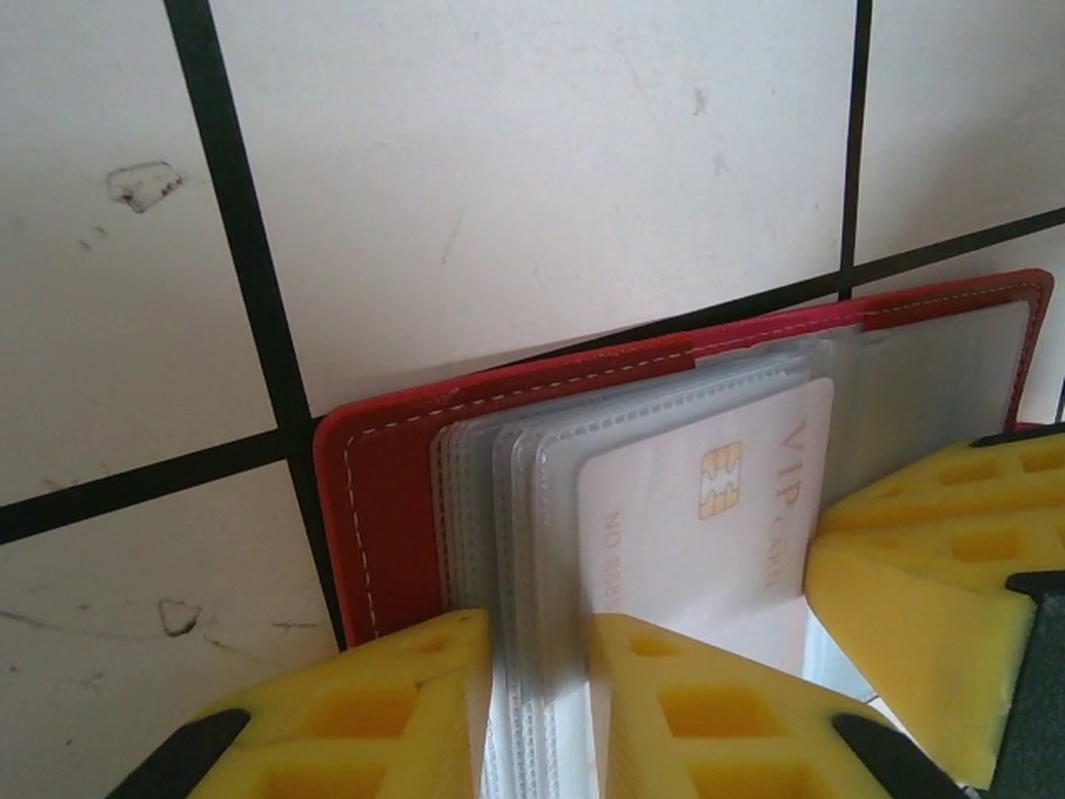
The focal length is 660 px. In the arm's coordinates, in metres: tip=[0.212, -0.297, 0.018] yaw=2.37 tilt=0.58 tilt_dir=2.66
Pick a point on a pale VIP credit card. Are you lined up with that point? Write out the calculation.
Pale VIP credit card: pixel (696, 511)
Where the gripper would land: (539, 643)
Gap right in the picture ≈ 0.027 m
Gap up in the picture ≈ 0.015 m
Picture right, in the arm's axes = (cos(yaw), sin(yaw)) = (cos(2.37), sin(2.37)) = (-0.717, 0.697)
Picture up, in the arm's axes = (-sin(yaw), cos(yaw)) = (-0.697, -0.717)
Move = gap right × picture right + gap up × picture up = 0.027 × (-0.717, 0.697) + 0.015 × (-0.697, -0.717) = (-0.030, 0.008) m
Target = tip + move = (0.212, -0.297) + (-0.030, 0.008) = (0.182, -0.289) m
Length of the move = √((-0.030)² + 0.008²) = 0.031 m
Lined up (within 0.02 m)? 0.031 ≥ 0.02, so no
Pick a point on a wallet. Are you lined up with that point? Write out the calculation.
Wallet: pixel (929, 362)
Where the gripper would land: (539, 643)
Gap right in the picture ≈ 0.094 m
Gap up in the picture ≈ 0.028 m
Picture right, in the arm's axes = (cos(yaw), sin(yaw)) = (cos(2.37), sin(2.37)) = (-0.717, 0.697)
Picture up, in the arm's axes = (-sin(yaw), cos(yaw)) = (-0.697, -0.717)
Move = gap right × picture right + gap up × picture up = 0.094 × (-0.717, 0.697) + 0.028 × (-0.697, -0.717) = (-0.087, 0.045) m
Target = tip + move = (0.212, -0.297) + (-0.087, 0.045) = (0.125, -0.252) m
Length of the move = √((-0.087)² + 0.045²) = 0.098 m
Lined up (within 0.02 m)? 0.098 ≥ 0.02, so no
